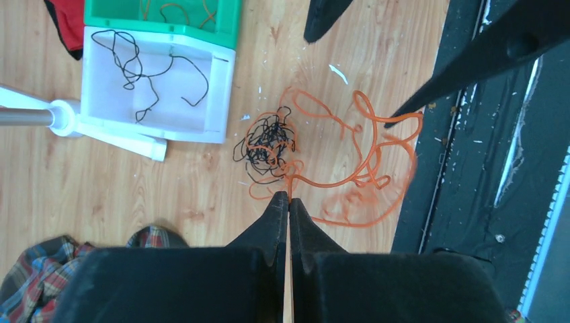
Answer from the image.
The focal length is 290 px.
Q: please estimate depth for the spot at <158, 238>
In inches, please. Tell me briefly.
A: Somewhere near 16.8 inches.
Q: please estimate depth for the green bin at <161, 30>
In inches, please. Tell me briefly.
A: Somewhere near 13.1 inches.
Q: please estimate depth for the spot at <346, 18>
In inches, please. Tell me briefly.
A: Somewhere near 14.2 inches.
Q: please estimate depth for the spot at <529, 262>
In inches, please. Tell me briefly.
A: Somewhere near 13.3 inches.
